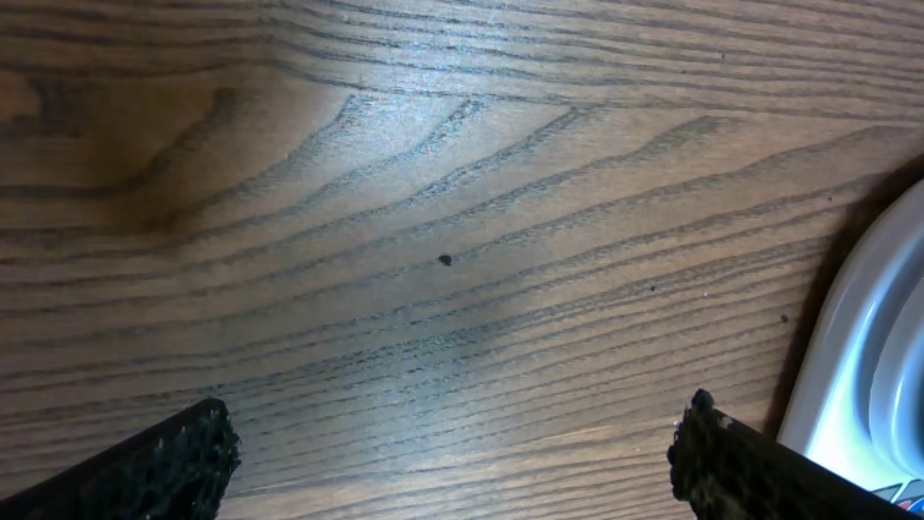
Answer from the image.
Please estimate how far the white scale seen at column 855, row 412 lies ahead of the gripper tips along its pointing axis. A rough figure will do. 0.08 m from the fingertips.
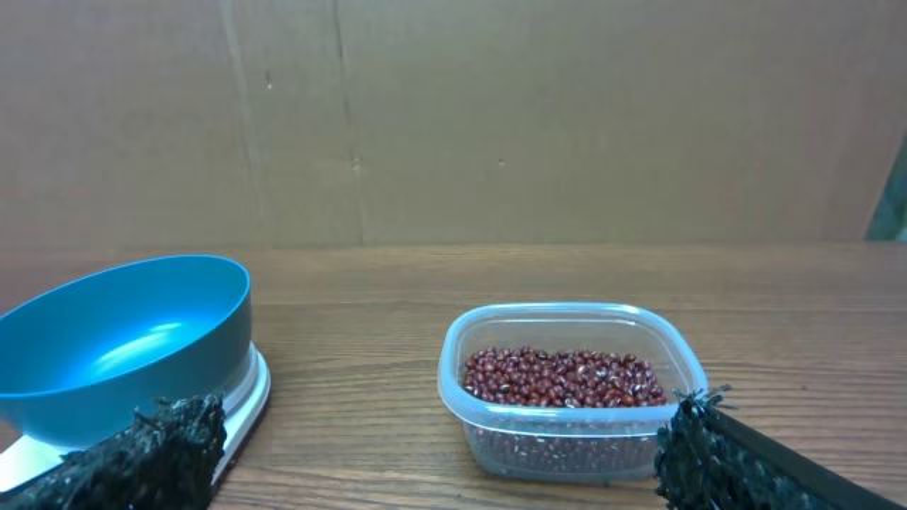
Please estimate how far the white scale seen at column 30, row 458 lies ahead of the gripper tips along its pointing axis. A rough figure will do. 0.15 m from the fingertips.
